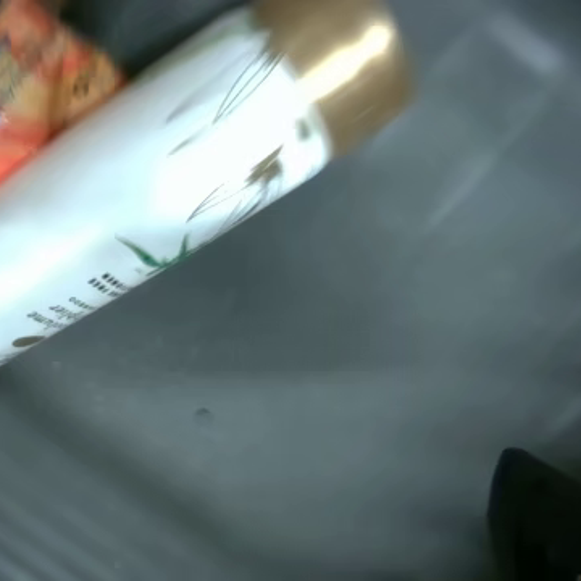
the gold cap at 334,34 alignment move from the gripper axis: 2.8 cm right and 7.3 cm up
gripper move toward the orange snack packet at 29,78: 4.7 cm left, 6.3 cm up and 7.2 cm forward
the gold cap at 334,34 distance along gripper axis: 6.7 cm
